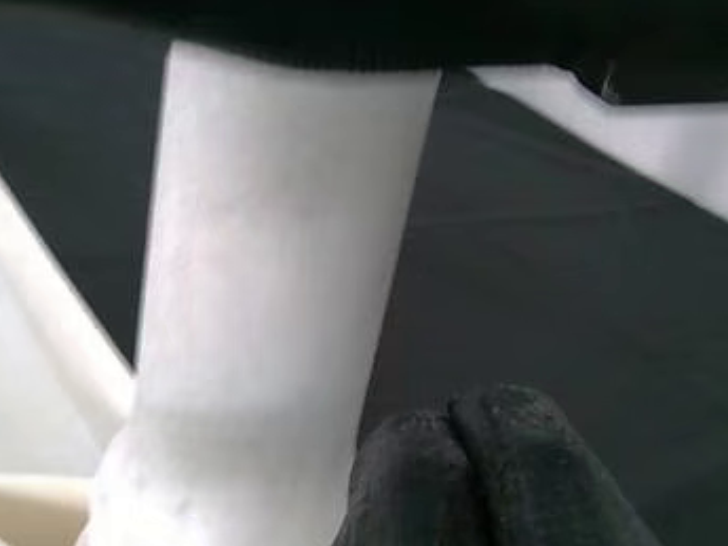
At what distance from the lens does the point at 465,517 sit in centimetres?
6.9

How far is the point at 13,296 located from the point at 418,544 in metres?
0.257

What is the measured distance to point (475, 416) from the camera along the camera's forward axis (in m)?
0.086

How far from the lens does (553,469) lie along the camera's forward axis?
0.240 ft

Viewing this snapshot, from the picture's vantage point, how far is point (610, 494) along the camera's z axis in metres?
0.072

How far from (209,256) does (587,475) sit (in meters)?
0.068

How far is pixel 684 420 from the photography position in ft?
1.071

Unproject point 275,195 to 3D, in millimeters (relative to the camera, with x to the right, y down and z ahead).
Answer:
(-12, -10, 117)

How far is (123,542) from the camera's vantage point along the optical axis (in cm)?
14.9

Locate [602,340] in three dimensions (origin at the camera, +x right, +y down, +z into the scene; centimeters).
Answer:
(10.6, 3.0, 37.9)

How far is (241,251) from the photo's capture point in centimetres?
12.1

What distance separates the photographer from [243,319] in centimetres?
12.6

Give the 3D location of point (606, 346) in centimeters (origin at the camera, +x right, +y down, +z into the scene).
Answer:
(10.6, 3.2, 37.3)

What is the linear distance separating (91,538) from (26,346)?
0.418 feet

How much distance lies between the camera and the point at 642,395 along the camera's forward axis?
33.9 cm
